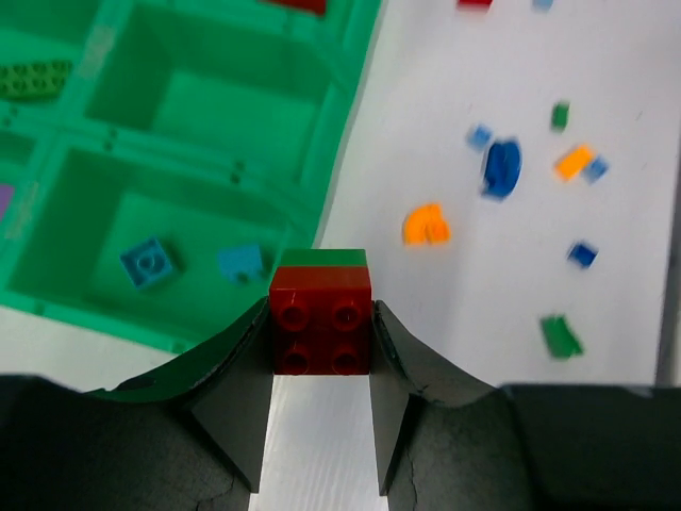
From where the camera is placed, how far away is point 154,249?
0.32 metres

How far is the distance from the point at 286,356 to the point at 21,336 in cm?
30.1

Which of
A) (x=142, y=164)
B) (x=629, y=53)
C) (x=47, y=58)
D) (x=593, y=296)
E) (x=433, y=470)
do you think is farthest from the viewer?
(x=629, y=53)

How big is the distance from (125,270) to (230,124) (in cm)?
15.3

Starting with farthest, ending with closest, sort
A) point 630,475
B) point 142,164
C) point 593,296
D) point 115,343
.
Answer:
point 593,296 → point 115,343 → point 142,164 → point 630,475

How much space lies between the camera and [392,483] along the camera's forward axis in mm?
85

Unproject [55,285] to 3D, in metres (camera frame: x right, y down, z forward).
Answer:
(-0.202, 0.020, 0.294)

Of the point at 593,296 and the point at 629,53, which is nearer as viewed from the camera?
the point at 593,296

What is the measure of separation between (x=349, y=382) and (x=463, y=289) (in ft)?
0.39

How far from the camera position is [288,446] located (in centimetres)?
31.1

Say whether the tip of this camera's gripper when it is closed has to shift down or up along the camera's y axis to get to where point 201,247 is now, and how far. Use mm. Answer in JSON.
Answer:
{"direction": "up", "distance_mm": 26}

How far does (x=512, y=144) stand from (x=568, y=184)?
0.07 m

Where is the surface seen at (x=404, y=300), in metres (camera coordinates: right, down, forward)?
(0.053, 0.035, 0.339)

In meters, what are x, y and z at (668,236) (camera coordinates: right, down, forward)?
(0.289, -0.019, 0.361)

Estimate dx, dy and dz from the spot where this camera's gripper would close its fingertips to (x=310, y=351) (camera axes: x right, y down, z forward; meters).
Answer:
(-0.003, 0.012, -0.018)

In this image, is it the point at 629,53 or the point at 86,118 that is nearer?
the point at 86,118

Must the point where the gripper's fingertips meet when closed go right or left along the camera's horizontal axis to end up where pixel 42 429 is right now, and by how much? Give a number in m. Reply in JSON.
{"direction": "left", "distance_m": 0.020}

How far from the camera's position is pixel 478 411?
4.1 centimetres

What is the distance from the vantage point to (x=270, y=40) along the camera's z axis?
1.009ft

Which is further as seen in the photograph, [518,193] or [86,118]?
[518,193]

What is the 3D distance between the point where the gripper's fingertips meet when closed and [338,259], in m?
0.02

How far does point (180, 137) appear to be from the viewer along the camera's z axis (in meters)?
0.36

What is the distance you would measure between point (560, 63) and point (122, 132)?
38.9 cm

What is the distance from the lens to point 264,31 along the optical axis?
0.983 ft

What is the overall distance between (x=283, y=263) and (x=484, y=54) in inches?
13.87

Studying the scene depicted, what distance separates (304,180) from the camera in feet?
1.01

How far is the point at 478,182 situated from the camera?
1.194ft
